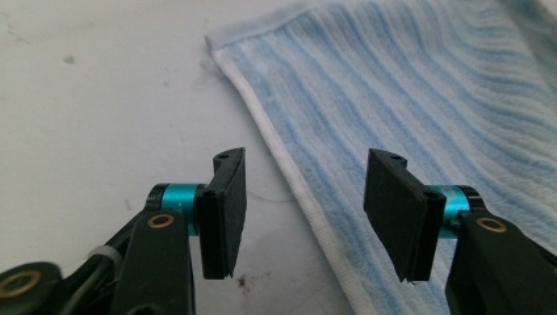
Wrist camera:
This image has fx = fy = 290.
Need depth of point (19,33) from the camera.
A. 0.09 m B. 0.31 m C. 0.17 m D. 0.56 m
C
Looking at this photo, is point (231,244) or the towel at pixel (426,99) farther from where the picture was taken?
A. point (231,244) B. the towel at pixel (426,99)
B
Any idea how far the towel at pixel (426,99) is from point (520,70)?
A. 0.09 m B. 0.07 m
B
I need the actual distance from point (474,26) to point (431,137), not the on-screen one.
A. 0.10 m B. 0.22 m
A
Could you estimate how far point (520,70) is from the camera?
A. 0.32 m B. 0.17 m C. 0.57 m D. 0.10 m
B
